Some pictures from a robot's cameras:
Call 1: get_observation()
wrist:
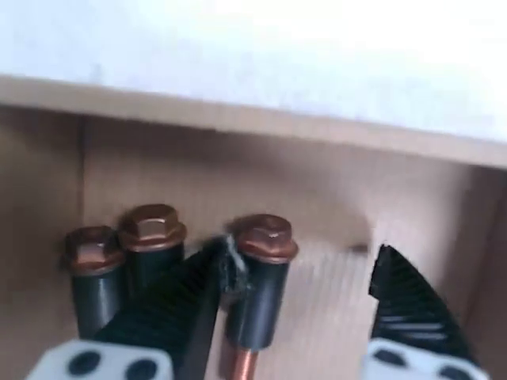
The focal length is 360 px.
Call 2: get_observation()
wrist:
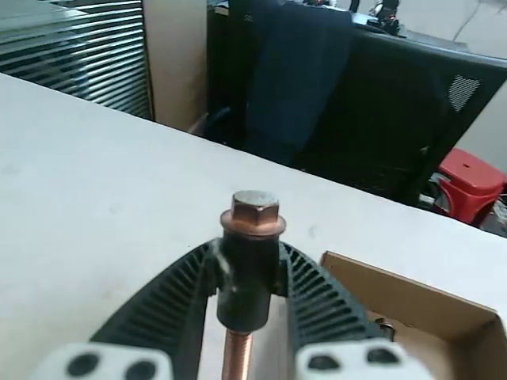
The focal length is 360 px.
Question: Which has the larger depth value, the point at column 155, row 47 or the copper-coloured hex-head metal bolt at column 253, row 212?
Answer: The point at column 155, row 47.

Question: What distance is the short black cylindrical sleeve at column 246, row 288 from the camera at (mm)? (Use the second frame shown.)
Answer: About 120 mm.

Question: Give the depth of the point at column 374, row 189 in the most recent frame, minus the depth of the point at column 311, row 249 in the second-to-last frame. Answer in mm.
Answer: 572 mm.

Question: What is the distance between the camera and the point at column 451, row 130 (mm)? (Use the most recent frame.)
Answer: About 585 mm.

